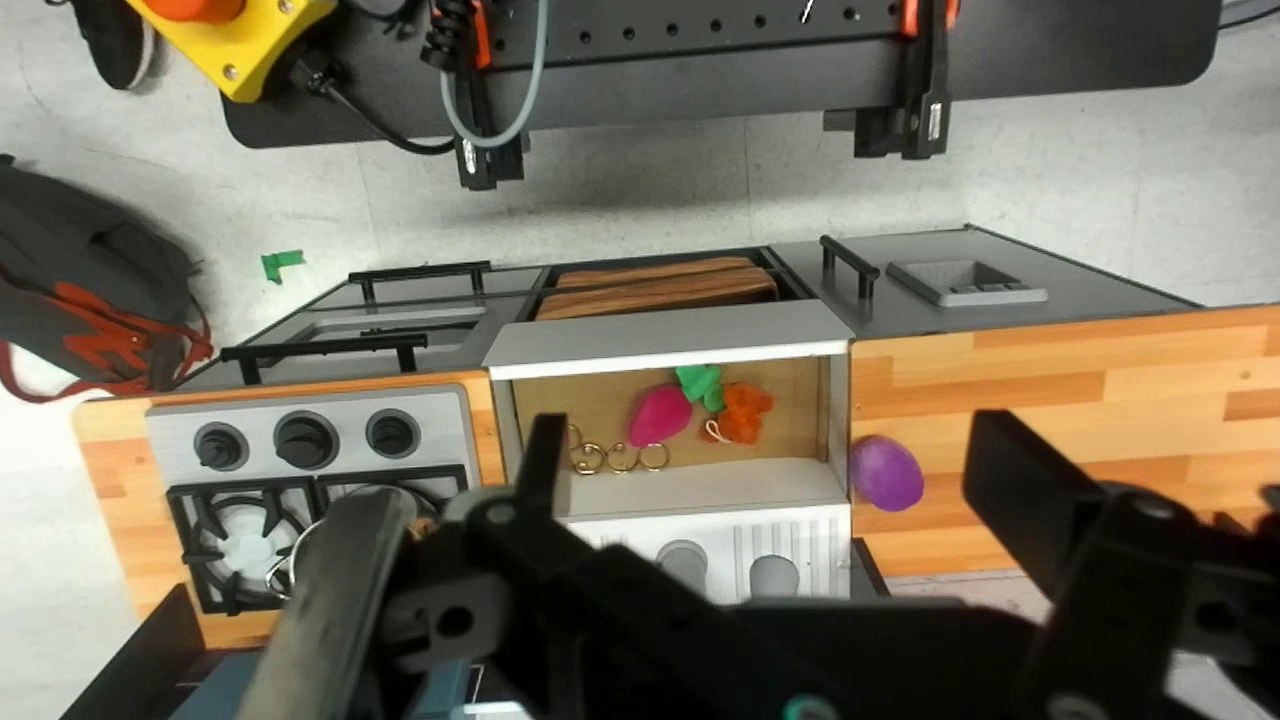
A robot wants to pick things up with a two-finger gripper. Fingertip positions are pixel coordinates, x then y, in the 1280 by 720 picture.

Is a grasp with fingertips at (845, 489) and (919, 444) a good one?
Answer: Yes

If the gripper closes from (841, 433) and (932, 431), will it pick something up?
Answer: No

